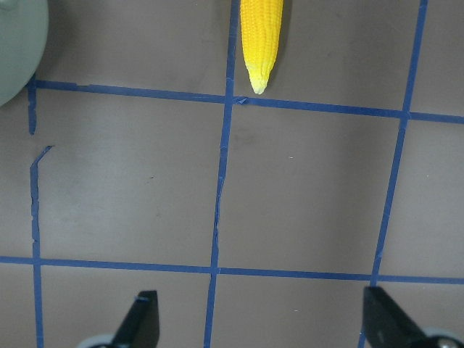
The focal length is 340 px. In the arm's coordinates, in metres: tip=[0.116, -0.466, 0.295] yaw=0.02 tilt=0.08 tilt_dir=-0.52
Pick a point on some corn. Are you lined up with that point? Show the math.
Corn: at (259, 14)
Spot straight below the gripper: (229, 186)
Error right in the image ≈ 0.035 m
Error up in the image ≈ 0.202 m
Image right, in the arm's axes = (cos(yaw), sin(yaw)) = (cos(0.02), sin(0.02)) = (1.000, 0.020)
Image up, in the arm's axes = (-sin(yaw), cos(yaw)) = (-0.020, 1.000)
Move = error right × image right + error up × image up = 0.035 × (1.000, 0.020) + 0.202 × (-0.020, 1.000) = (0.031, 0.203) m
Target = tip + move = (0.116, -0.466) + (0.031, 0.203) = (0.147, -0.263) m
Length of the move = √(0.031² + 0.203²) = 0.205 m
Lined up (within 0.02 m)? 0.205 ≥ 0.02, so no
